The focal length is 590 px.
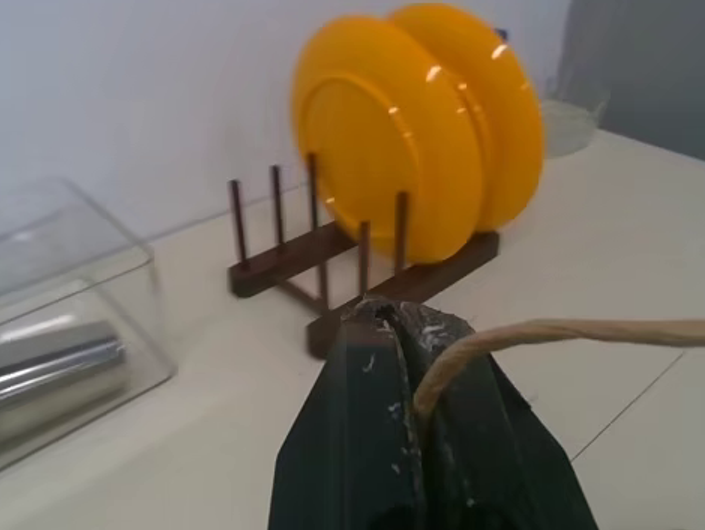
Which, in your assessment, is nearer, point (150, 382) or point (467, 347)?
point (467, 347)

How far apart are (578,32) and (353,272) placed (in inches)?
21.93

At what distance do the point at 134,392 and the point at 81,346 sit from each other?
4.8 centimetres

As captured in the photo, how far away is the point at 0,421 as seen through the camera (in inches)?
13.08

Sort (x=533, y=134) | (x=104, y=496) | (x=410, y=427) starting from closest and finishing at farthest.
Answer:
(x=410, y=427) → (x=104, y=496) → (x=533, y=134)

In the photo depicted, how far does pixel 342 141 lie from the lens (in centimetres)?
43.7

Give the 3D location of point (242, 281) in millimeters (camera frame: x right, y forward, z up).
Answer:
(-86, 462, -13)

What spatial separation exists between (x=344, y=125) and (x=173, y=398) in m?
0.22

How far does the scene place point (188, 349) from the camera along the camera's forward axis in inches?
16.56

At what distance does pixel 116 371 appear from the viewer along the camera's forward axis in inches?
14.54

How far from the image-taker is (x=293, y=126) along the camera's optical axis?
1.567 feet

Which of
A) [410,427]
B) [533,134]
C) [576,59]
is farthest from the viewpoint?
[576,59]

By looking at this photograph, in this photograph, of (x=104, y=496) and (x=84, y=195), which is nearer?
(x=104, y=496)

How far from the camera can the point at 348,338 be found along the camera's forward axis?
0.08 metres

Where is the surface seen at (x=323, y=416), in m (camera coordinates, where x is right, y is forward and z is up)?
(-0.003, 0.067, -0.017)

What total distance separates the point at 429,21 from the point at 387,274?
0.19 meters

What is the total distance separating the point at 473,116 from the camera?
425mm

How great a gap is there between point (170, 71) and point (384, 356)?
479 millimetres

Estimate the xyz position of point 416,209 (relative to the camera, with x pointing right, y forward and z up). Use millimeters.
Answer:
(43, 409, 38)

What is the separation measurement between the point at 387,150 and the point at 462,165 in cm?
5.3

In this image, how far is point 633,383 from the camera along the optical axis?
1.257 ft

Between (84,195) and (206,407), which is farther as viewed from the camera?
(84,195)

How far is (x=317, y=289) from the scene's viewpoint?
0.47m
